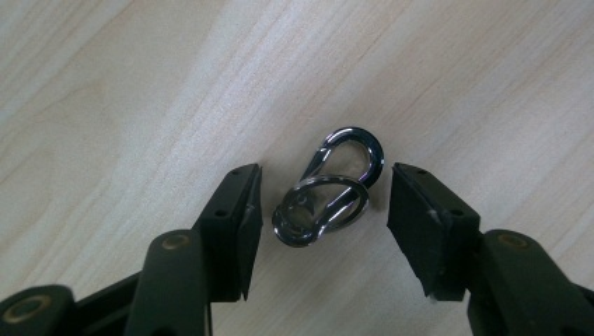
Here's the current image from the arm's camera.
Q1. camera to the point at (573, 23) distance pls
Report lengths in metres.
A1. Maybe 0.109 metres.

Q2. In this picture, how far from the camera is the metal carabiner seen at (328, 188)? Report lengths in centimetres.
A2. Somewhere near 9.7 centimetres.

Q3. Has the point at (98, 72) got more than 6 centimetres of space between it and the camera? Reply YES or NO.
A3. YES

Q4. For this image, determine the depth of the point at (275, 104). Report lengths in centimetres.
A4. The point at (275, 104) sits about 10.8 centimetres away.

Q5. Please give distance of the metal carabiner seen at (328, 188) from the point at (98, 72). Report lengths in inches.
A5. Just about 3.5 inches.

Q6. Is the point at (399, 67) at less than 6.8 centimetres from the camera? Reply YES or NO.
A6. NO

